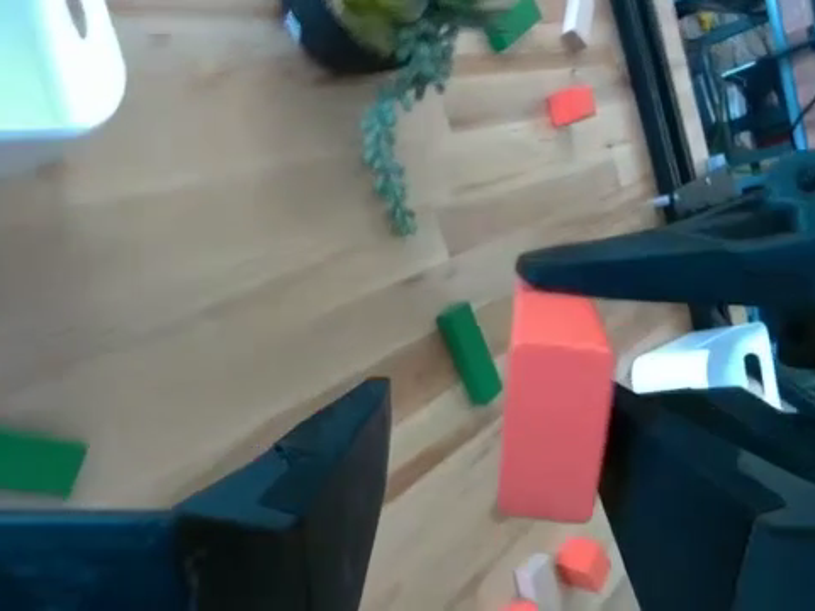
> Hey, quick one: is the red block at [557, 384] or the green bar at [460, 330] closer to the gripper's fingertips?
The red block.
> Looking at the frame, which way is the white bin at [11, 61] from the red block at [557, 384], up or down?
Up.
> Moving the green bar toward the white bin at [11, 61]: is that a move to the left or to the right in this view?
Left.
